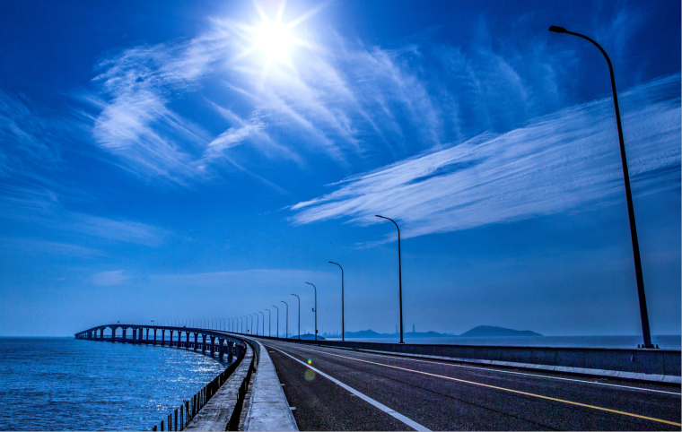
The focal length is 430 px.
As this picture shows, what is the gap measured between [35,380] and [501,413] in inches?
3019

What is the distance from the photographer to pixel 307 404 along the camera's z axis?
9133 mm

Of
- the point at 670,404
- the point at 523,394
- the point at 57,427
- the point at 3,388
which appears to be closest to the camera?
the point at 670,404

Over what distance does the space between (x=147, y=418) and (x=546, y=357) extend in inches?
1130

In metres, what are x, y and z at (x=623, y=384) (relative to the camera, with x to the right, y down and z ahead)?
(7.17, 4.30, 11.02)

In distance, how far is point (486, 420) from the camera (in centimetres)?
679

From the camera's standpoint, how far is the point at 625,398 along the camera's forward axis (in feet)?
28.9

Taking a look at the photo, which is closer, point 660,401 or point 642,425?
point 642,425

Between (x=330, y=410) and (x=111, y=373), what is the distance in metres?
77.0

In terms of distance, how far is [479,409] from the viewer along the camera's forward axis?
25.6ft

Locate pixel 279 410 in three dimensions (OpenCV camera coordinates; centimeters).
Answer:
(-100, 317, 705)

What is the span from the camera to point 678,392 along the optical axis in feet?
31.2

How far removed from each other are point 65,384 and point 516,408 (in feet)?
214

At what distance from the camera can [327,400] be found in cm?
964

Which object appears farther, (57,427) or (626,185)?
(57,427)

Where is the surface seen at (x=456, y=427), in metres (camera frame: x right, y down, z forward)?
(1.70, 3.12, 6.39)

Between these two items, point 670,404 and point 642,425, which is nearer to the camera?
point 642,425

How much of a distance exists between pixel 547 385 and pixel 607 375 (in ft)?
10.2

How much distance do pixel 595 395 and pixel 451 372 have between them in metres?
6.75

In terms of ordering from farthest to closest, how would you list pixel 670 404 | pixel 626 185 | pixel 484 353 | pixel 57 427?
pixel 57 427 → pixel 484 353 → pixel 626 185 → pixel 670 404

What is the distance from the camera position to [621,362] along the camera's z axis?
499 inches

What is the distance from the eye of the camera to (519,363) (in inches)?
690

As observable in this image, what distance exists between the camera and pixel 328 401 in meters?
9.50
